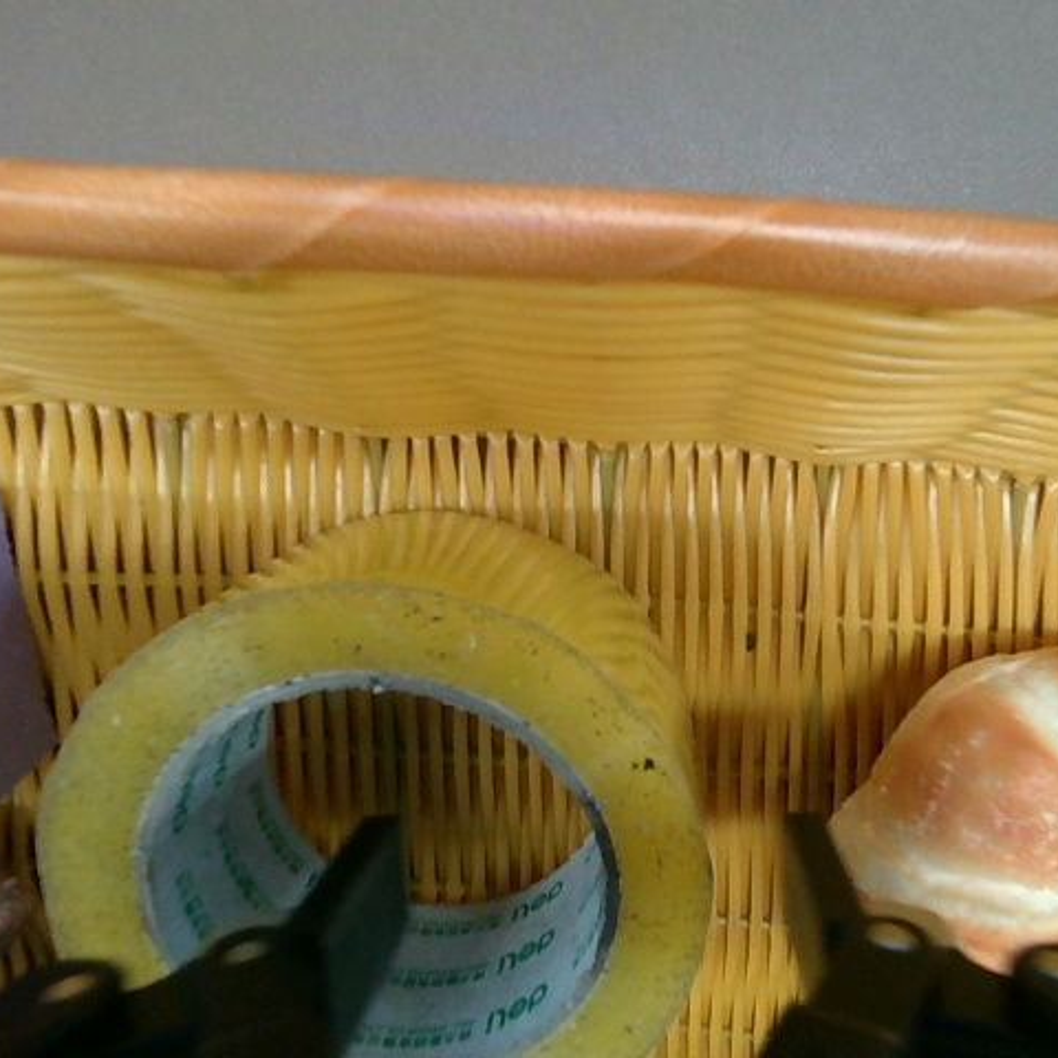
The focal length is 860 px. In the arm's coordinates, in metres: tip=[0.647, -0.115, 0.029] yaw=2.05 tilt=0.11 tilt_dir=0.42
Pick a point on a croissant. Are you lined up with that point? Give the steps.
Croissant: at (1032, 796)
Spot straight below the gripper: (594, 842)
Error right in the picture ≈ 0.078 m
Error up in the picture ≈ 0.016 m
Picture right, in the arm's axes = (cos(yaw), sin(yaw)) = (cos(2.05), sin(2.05)) = (-0.461, 0.887)
Picture up, in the arm's axes = (-sin(yaw), cos(yaw)) = (-0.887, -0.461)
Move = error right * picture right + error up * picture up = 0.078 * (-0.461, 0.887) + 0.016 * (-0.887, -0.461) = (-0.050, 0.062) m
Goal = tip + move = (0.647, -0.115) + (-0.050, 0.062) = (0.597, -0.053) m
Distance to move = sqrt((-0.050)^2 + 0.062^2) = 0.080 m
Lined up (within 0.02 m)? 0.080 >= 0.02, so no
